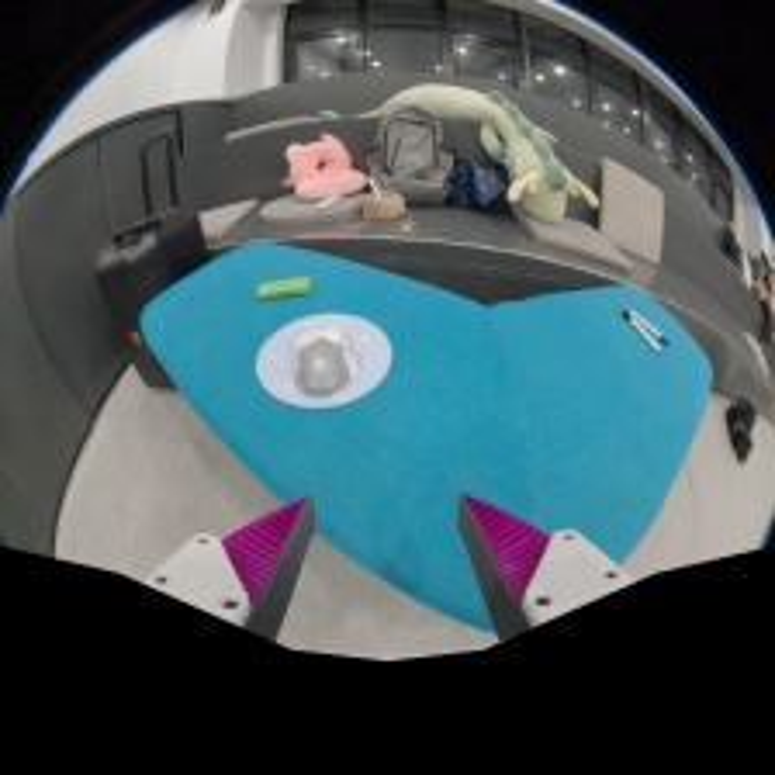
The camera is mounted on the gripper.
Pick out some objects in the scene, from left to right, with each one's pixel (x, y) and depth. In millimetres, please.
1. gray cushion: [216, 223], 887 mm
2. green cylindrical object: [281, 288], 540 mm
3. gray cushion: [288, 209], 920 mm
4. gray computer mouse: [323, 368], 371 mm
5. pink plush pillow: [323, 167], 1016 mm
6. round mouse pad: [368, 347], 448 mm
7. gray backpack: [409, 157], 903 mm
8. dark blue bag: [468, 185], 971 mm
9. gray cushion: [565, 233], 882 mm

